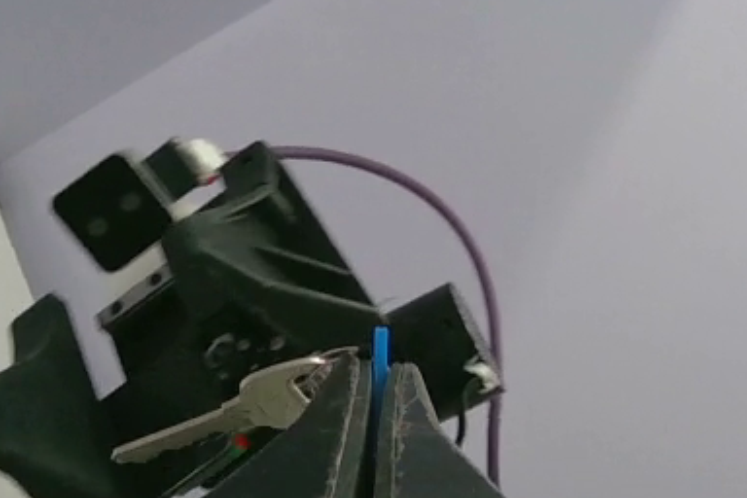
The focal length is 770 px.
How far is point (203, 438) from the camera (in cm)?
25.6
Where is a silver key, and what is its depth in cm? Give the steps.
Pixel: (269, 399)
Edge pixels: (113, 452), (300, 390)
Span in the image = sqrt((300 - 113)^2 + (452 - 390)^2) = 197 px
True span ≈ 6.6 cm
Depth = focal length * true span / span in the image = 770 * 6.6 / 197 = 25.8 cm
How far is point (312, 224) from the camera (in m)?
0.278
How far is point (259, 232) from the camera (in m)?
0.257
